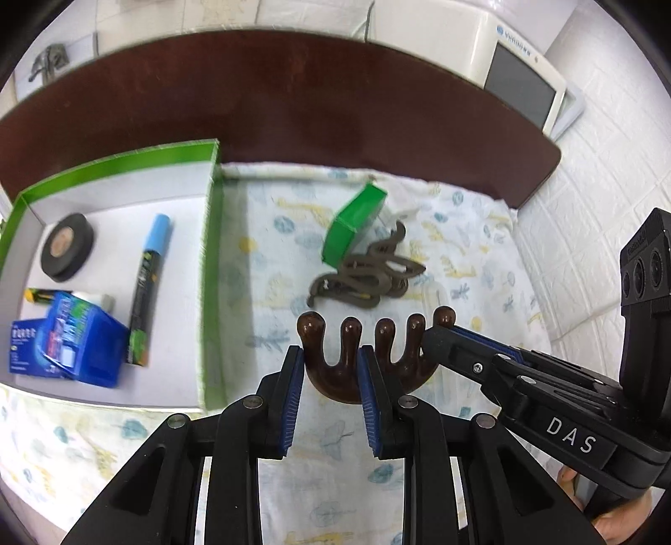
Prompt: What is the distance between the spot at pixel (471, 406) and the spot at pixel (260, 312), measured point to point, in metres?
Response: 0.183 metres.

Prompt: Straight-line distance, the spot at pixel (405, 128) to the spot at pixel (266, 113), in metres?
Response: 0.135 metres.

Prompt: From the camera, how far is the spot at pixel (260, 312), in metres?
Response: 0.170 metres.

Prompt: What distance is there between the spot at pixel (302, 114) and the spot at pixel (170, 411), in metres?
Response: 0.253 metres.

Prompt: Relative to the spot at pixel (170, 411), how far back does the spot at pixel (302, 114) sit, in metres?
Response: 0.060 metres.

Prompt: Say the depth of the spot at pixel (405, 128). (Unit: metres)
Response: 0.217 metres.

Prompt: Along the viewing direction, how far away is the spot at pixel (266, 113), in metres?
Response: 0.182 metres.

